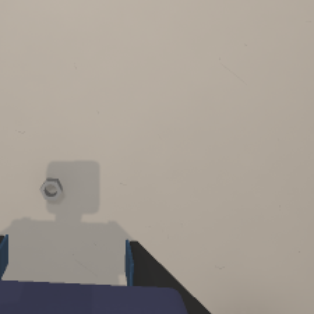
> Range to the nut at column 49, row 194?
about 23.2 centimeters
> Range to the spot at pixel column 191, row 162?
about 24.4 centimeters
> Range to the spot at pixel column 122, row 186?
about 24.1 centimeters
